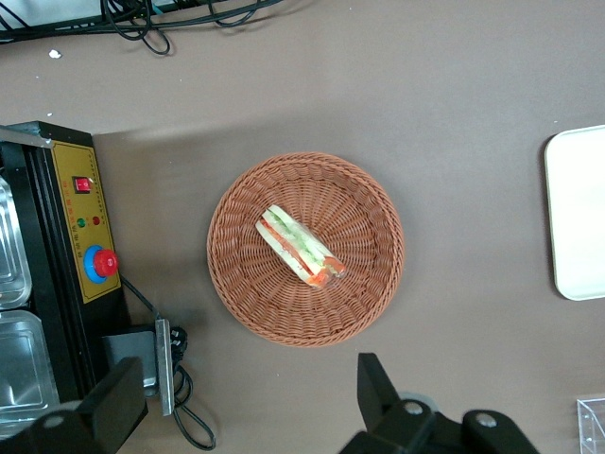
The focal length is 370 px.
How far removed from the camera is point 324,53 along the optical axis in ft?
1.856

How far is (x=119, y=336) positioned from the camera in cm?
55.2

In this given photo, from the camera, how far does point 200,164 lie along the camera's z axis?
595 millimetres

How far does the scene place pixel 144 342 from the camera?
56.1 cm

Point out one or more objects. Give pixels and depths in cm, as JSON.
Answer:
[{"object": "sandwich", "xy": [299, 247], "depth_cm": 49.7}, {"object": "basket", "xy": [369, 292], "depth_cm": 56.9}]

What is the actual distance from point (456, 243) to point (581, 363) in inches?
11.37

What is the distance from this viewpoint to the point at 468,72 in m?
0.557

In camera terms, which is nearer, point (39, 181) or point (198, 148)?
point (39, 181)

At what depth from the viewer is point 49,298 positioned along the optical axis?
0.481 metres

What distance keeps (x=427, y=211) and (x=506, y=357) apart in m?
0.279

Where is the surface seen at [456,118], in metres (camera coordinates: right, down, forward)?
(0.234, -0.175, 0.565)

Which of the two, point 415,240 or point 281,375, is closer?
point 415,240

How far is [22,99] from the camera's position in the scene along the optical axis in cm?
60.0

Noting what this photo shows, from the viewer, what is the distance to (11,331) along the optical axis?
50.8cm

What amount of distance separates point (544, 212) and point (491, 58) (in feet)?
0.828

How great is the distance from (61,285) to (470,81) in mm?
657

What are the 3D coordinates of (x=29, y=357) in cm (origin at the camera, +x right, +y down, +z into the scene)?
(-38.7, 17.6, 51.2)

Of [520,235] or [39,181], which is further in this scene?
[520,235]
